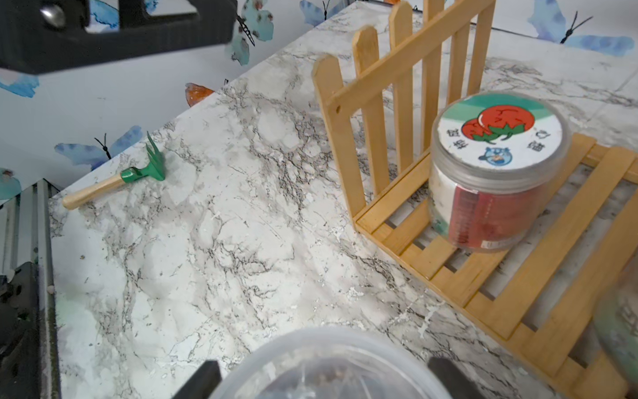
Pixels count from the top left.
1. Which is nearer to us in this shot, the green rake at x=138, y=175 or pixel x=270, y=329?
Pixel x=270, y=329
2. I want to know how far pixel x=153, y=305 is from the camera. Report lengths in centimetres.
Roughly 31.7 centimeters
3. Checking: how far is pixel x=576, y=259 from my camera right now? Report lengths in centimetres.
Roughly 24.4 centimeters
